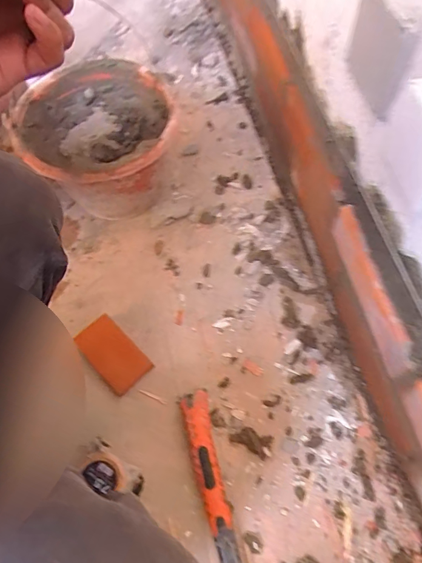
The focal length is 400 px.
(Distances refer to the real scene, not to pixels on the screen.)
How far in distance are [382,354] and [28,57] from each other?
1.509 feet

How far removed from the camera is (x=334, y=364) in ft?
1.84

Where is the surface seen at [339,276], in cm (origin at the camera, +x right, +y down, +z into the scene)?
(18.6, -0.7, 57.6)

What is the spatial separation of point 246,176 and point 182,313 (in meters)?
0.28

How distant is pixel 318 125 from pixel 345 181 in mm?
102

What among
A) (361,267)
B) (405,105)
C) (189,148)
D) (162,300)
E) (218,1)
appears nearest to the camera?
(405,105)

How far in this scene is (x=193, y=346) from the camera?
587mm

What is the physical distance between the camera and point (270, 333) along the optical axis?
1.920ft

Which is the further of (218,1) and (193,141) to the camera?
(218,1)

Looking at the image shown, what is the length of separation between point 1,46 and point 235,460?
485mm

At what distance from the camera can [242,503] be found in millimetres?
489

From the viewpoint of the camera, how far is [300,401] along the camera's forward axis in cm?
53.8

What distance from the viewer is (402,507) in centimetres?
47.2

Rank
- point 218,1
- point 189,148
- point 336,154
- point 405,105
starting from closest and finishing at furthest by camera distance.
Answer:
point 405,105 < point 336,154 < point 189,148 < point 218,1

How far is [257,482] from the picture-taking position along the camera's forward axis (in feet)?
1.64

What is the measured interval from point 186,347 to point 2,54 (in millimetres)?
416

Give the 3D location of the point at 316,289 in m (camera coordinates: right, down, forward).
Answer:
(0.163, 0.013, 0.610)

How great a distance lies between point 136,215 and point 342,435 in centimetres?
46.8

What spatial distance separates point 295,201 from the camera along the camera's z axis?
696 mm

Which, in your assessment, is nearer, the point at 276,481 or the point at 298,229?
the point at 276,481

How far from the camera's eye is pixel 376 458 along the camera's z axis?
1.641 feet

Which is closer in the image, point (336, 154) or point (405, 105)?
point (405, 105)

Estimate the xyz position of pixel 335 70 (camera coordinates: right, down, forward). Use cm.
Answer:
(16.7, -28.2, 53.4)
